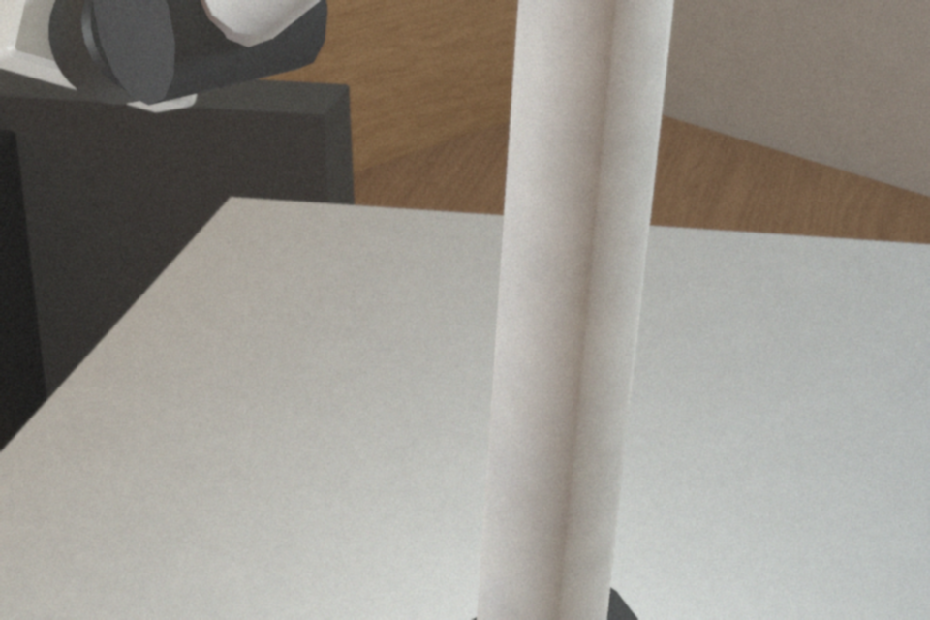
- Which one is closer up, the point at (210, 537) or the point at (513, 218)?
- The point at (513, 218).
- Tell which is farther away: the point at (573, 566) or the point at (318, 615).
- The point at (318, 615).
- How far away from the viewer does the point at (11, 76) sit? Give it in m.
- 3.03 metres.
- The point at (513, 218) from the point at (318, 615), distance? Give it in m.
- 0.58 metres.
